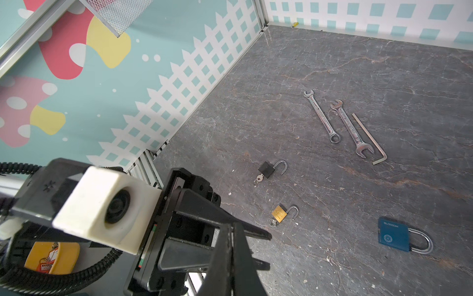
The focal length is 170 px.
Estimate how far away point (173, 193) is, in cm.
15.7
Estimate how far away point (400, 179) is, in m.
0.302
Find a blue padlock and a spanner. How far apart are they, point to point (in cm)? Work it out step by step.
Blue padlock: at (393, 231), depth ≈ 26.8 cm
Spanner: at (362, 145), depth ≈ 34.5 cm
Difference in the image plane ≈ 13.0 cm
Depth difference = 34.5 - 26.8 = 7.7 cm
Distance = √(difference in the image plane² + depth difference²) = √(13.0² + 7.7²) = 15.1 cm
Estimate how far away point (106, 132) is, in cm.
57.7
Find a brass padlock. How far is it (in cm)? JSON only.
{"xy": [279, 214], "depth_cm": 35.7}
